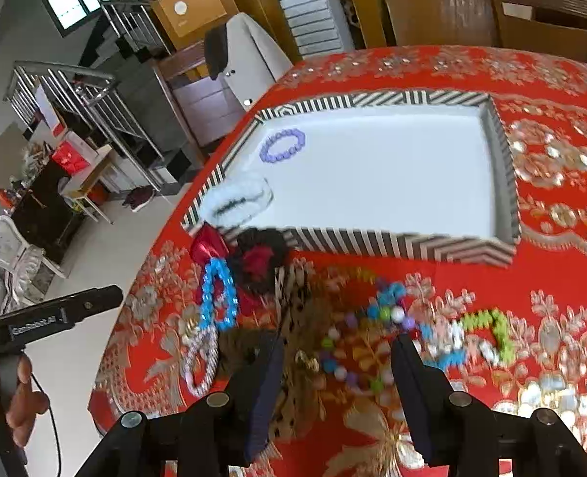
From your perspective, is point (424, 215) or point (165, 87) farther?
point (165, 87)

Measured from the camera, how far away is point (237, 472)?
0.576 ft

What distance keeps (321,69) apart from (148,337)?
58.9 centimetres

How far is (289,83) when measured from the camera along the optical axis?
1.876ft

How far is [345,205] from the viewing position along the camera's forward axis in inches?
11.51

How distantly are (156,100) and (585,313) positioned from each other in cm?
295.8

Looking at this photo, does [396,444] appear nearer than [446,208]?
Yes

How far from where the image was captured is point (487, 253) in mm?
186

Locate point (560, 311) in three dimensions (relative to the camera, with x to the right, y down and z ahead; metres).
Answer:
(0.197, 0.050, 0.152)

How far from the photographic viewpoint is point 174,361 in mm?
262

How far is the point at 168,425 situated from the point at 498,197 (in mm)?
289

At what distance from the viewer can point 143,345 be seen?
0.291 m

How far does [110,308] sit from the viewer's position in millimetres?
210

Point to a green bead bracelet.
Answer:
[495, 327]

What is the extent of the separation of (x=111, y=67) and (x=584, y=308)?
3862 millimetres

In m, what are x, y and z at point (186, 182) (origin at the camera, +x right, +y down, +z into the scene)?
(-0.803, -0.422, 2.116)

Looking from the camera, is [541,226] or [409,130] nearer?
[541,226]

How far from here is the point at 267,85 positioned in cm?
87.9

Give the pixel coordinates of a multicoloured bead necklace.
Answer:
[369,325]

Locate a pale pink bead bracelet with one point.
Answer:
(199, 364)
